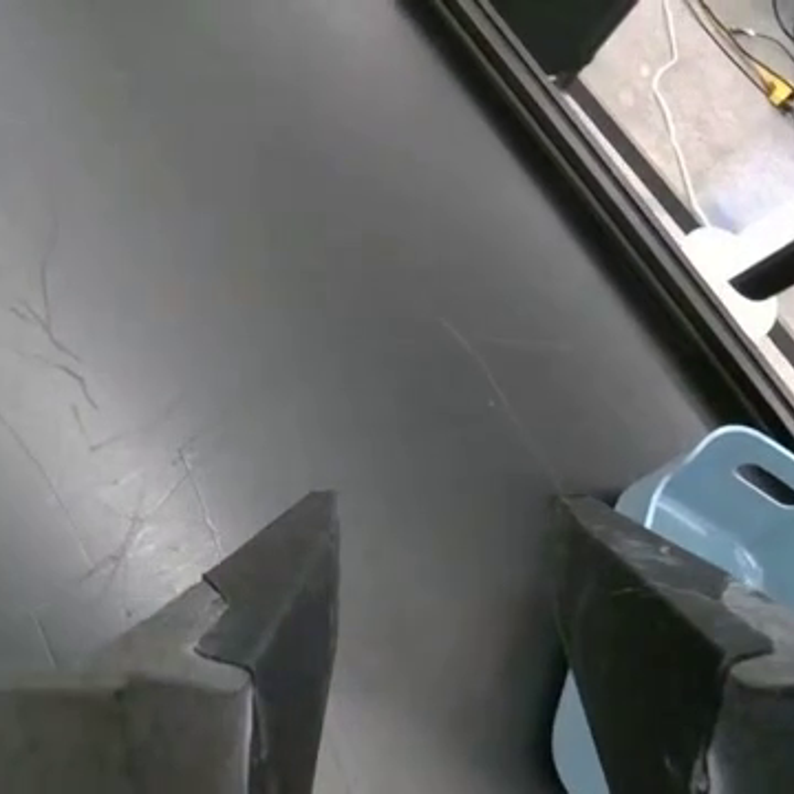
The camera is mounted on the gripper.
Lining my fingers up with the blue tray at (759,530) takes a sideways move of 6.4 inches to the right.
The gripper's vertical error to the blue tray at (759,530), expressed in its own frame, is 4.4 inches down.
